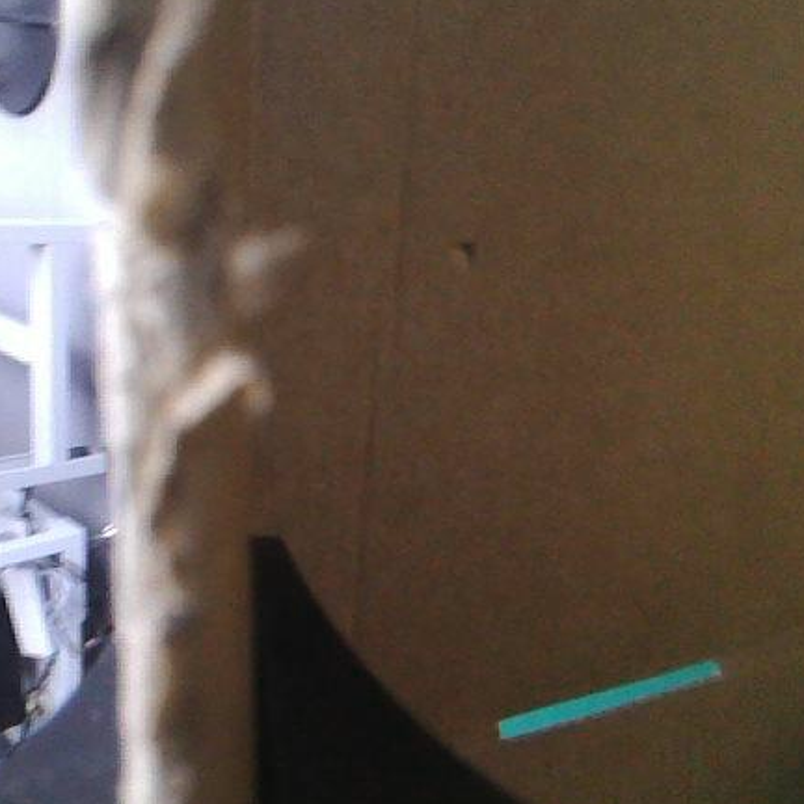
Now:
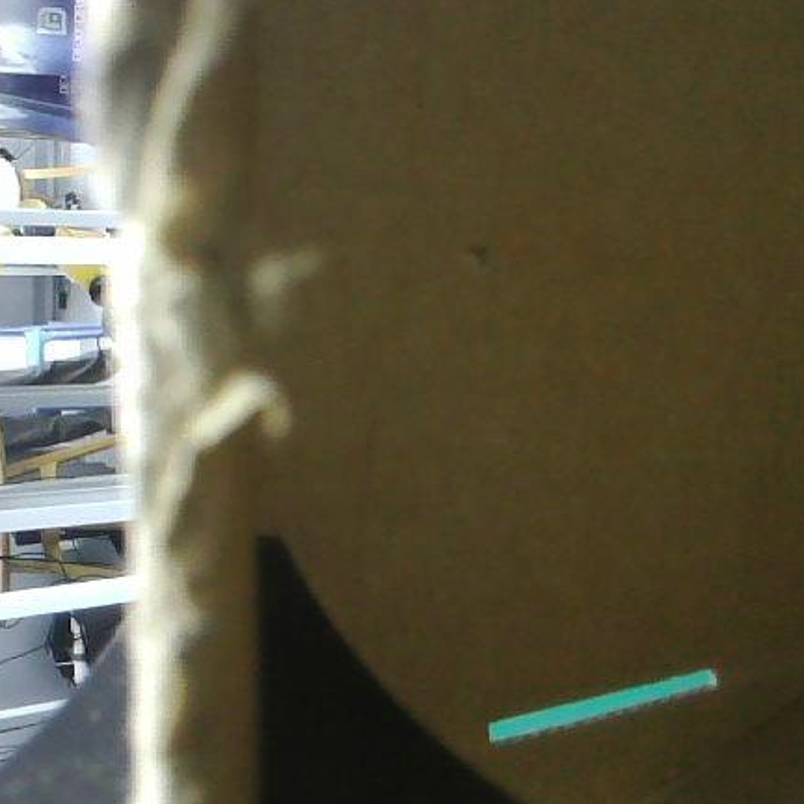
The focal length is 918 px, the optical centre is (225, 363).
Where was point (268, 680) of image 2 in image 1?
on the gripper
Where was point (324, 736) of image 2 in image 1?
on the gripper
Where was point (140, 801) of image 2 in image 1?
on the gripper
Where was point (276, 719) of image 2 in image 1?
on the gripper
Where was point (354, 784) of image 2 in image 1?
on the gripper
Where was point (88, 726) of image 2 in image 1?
on the gripper
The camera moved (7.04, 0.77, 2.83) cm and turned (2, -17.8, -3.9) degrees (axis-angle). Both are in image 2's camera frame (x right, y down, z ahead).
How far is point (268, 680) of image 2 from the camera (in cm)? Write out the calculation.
In image 1: it moves with the camera, so can't triangulate
Depth by eye ≈ 8.3 cm
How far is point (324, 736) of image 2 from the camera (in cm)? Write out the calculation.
In image 1: it moves with the camera, so can't triangulate
Depth by eye ≈ 7.4 cm
